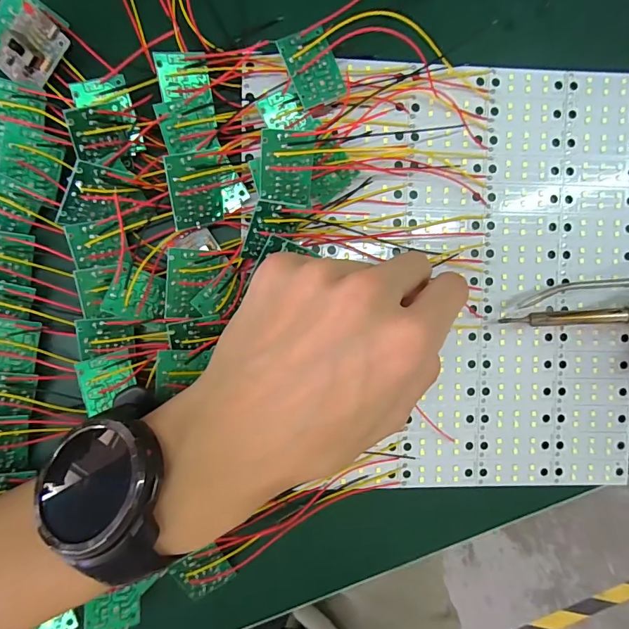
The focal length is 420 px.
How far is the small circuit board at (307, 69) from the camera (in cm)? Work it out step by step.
Opposite edges: (298, 33), (327, 104)
Real span ≈ 3.9 cm
Apparent span = √((327 − 298)² + (104 − 33)²) = 77 px
Depth = focal length × real span / apparent span = 420 × 3.9 / 77 = 21.3 cm
